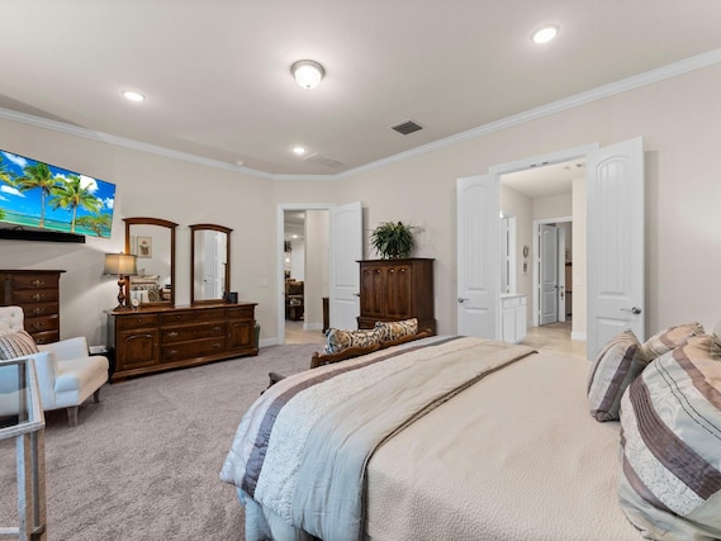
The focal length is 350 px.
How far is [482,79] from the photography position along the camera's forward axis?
296 cm

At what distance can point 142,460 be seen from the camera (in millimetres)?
2254

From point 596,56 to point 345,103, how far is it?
6.93 ft

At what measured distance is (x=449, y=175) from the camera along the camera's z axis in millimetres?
4340

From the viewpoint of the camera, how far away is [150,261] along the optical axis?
4.63m

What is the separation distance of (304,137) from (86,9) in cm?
227

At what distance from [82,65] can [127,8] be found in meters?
0.95

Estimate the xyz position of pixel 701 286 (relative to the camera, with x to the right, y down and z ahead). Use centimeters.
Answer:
(269, 13, 265)

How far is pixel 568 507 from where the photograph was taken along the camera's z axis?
2.72ft

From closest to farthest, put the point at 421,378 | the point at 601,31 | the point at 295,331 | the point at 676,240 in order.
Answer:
1. the point at 421,378
2. the point at 601,31
3. the point at 676,240
4. the point at 295,331

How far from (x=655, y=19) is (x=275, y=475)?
136 inches

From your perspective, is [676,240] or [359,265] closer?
[676,240]

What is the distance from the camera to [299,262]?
1182cm

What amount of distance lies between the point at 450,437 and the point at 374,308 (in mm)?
3459

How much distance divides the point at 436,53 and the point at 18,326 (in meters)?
4.01

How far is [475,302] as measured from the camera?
12.9ft

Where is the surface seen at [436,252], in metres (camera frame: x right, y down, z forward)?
(1.00, -0.23, 4.49)

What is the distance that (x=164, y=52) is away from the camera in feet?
8.69

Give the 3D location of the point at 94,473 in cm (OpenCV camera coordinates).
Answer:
(-159, 121, 212)

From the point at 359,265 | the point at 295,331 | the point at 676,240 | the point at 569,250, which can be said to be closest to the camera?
the point at 676,240

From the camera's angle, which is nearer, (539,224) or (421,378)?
(421,378)

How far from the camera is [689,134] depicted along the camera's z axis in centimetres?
270

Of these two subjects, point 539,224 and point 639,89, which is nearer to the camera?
point 639,89
